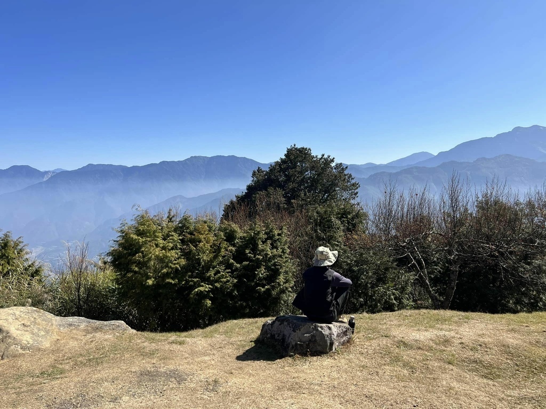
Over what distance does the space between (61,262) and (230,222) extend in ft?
22.7

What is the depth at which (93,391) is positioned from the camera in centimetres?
475

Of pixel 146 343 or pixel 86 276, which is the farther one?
pixel 86 276

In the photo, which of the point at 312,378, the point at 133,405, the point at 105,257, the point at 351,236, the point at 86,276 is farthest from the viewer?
the point at 351,236

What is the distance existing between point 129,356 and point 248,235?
5854mm

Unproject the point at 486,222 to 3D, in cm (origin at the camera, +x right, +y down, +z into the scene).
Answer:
(960, 81, 1337)

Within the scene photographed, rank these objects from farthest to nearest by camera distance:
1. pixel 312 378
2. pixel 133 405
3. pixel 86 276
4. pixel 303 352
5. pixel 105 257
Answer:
1. pixel 105 257
2. pixel 86 276
3. pixel 303 352
4. pixel 312 378
5. pixel 133 405

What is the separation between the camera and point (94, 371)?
5.58m

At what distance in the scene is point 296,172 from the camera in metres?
31.3

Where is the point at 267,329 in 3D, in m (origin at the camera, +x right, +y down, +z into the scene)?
(-0.14, 3.04, 7.18)

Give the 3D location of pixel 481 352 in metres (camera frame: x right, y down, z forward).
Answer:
(4.29, 3.04, 6.09)

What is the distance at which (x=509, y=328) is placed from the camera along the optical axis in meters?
7.56

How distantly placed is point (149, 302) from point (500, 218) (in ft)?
50.3

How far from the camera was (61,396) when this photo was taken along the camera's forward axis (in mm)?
4594

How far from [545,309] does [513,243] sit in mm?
2666

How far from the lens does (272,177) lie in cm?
3244

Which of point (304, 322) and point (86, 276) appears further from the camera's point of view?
point (86, 276)

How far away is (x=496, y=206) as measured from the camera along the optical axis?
47.7 ft

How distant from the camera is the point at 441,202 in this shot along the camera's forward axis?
15.8 metres

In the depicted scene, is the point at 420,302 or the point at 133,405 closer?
the point at 133,405

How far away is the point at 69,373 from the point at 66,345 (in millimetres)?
1697

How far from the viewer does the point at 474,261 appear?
13320 millimetres

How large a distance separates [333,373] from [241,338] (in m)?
3.17
